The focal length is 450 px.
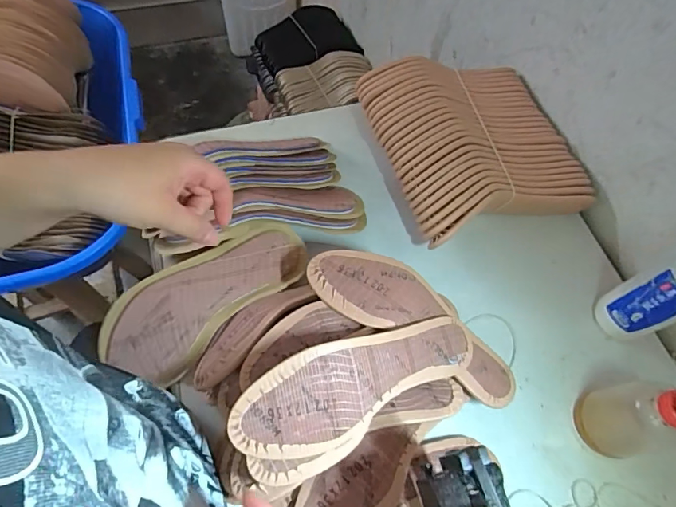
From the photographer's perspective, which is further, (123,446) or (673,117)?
(673,117)

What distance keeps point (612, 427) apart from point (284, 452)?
1.050 feet

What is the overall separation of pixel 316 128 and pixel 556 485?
500 mm

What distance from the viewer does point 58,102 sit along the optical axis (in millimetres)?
607

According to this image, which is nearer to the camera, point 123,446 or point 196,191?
point 123,446

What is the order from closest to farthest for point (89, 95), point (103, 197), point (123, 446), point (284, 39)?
point (123, 446)
point (103, 197)
point (89, 95)
point (284, 39)

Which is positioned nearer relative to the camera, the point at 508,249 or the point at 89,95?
the point at 508,249

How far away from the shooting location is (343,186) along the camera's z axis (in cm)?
57.5

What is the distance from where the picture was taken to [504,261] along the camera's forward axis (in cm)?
53.6

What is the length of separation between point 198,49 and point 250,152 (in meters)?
1.512

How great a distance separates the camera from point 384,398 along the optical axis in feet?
1.201

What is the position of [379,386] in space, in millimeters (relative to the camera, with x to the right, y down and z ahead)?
(33, 108, 366)

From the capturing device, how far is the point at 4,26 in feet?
1.949

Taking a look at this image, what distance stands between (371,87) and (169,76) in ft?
4.780

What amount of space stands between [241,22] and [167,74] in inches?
14.56

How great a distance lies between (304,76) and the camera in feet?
3.611

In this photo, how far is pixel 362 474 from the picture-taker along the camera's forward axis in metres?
0.375

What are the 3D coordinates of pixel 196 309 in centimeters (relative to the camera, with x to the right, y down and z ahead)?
(-14.5, 5.8, 46.2)

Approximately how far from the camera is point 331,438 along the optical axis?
0.349 m

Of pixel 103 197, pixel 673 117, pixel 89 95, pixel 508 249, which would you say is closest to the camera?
pixel 103 197

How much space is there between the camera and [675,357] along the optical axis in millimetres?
492

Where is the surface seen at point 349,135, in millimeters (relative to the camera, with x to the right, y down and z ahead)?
(16, -161, 616)

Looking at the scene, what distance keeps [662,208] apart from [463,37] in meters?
0.415
